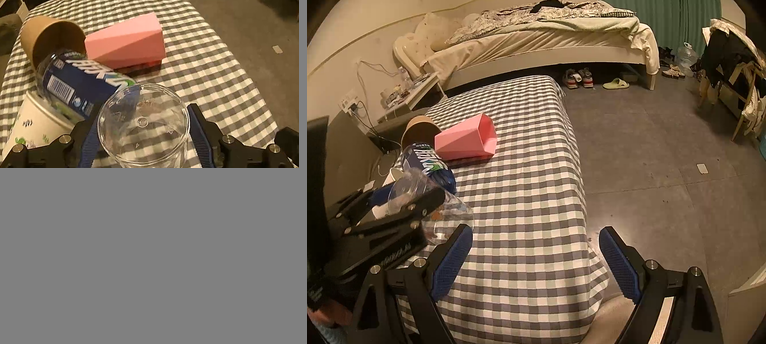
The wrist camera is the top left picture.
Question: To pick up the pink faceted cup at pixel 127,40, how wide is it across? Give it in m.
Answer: 0.094

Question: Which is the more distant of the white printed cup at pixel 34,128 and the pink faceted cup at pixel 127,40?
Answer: pink faceted cup

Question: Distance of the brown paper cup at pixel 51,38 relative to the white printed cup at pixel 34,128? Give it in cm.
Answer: 11.4

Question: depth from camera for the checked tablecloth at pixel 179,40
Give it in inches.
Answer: 10.4

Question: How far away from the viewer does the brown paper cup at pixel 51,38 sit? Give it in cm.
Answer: 18.7

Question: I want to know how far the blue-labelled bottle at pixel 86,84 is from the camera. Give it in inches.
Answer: 5.7

